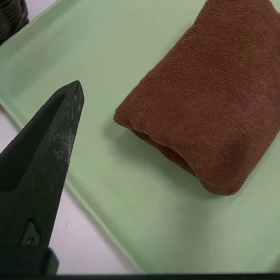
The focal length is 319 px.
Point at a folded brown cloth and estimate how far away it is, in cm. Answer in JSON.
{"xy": [217, 87], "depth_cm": 17.8}
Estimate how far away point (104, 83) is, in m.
0.25
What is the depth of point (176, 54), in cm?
19.3
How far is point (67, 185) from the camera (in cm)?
22.0
